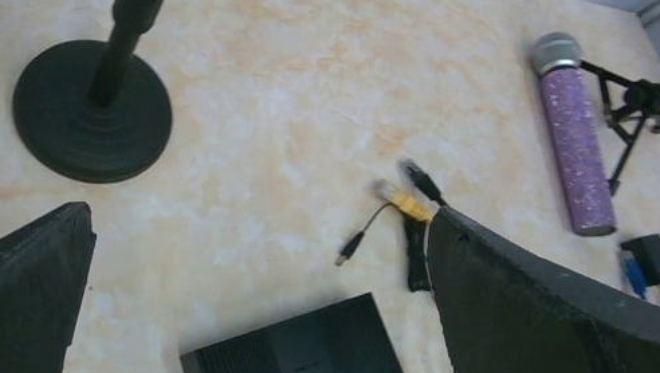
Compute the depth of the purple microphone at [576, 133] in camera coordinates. 63.7 centimeters
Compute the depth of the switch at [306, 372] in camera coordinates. 37.3 centimeters
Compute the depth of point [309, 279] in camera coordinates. 43.2 centimeters
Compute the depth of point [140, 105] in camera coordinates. 39.5 centimeters
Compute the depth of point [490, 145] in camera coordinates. 60.4 centimeters
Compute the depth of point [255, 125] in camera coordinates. 46.1 centimeters
